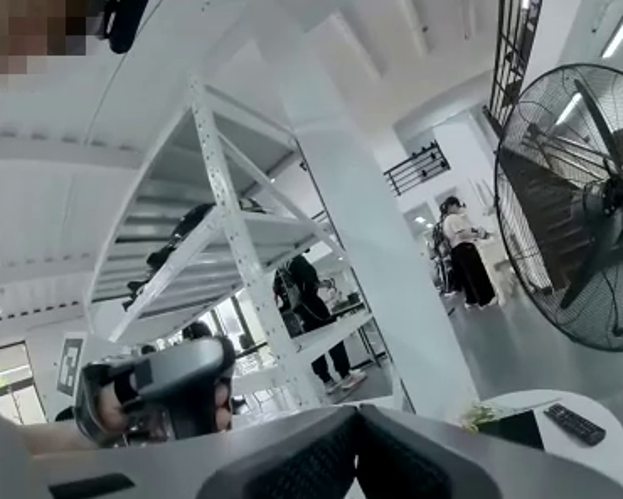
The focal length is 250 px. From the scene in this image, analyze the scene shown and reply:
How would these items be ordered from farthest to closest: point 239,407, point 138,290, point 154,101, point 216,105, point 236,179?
point 239,407, point 154,101, point 236,179, point 138,290, point 216,105

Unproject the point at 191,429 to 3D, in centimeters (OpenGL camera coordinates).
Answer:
(-9.0, -12.1, -15.0)

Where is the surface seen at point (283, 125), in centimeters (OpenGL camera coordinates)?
(-13.7, 55.8, -112.6)

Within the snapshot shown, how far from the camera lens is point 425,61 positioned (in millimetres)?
5234

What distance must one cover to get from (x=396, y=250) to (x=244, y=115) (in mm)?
775

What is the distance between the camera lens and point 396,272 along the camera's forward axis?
2.844 ft

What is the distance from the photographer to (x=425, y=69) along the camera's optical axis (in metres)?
5.313

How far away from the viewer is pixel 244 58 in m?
1.437

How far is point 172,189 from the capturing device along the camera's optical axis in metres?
1.104

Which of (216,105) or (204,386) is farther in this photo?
(216,105)

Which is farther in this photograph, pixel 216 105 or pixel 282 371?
pixel 216 105

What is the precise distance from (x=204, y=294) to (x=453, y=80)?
7.071m

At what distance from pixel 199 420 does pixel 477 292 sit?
3475 millimetres

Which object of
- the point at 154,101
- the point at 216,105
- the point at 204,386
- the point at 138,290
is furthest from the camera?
the point at 154,101

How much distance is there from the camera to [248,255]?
1.991ft

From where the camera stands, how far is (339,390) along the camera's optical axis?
2387mm

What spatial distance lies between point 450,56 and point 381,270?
7029 millimetres

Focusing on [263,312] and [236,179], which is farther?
[236,179]

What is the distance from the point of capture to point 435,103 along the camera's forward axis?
18.661 feet

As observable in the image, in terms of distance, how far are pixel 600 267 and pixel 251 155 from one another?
1354mm

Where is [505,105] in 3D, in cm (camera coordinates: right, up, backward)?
(399.0, 329.6, -417.6)

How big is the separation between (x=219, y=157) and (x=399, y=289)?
2.308 feet

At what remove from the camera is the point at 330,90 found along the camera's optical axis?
102.1 centimetres
